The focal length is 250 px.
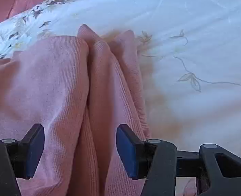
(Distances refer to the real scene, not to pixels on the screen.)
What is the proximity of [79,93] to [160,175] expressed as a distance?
173mm

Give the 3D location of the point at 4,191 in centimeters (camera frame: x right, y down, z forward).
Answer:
(-3.0, 2.6, 6.1)

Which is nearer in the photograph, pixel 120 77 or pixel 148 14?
pixel 120 77

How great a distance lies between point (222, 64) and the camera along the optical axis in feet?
0.803

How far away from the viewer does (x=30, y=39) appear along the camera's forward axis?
409 millimetres

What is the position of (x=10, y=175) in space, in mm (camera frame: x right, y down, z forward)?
(-32, 24, 69)

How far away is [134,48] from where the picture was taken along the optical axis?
0.929 feet

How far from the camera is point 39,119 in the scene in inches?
8.83

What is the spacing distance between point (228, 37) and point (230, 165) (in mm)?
218

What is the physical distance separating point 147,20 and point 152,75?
10.1cm

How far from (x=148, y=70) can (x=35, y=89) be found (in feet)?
0.404

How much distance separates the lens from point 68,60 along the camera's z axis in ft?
0.876

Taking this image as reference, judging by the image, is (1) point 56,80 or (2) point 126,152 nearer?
(2) point 126,152

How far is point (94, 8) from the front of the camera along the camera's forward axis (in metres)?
0.398

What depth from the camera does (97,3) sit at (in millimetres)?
403

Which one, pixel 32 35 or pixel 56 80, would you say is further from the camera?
pixel 32 35

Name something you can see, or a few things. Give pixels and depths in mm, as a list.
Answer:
- floral bedspread (234, 37): 260 mm
- pink garment (46, 92): 252 mm

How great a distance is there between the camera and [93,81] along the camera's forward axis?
10.24 inches
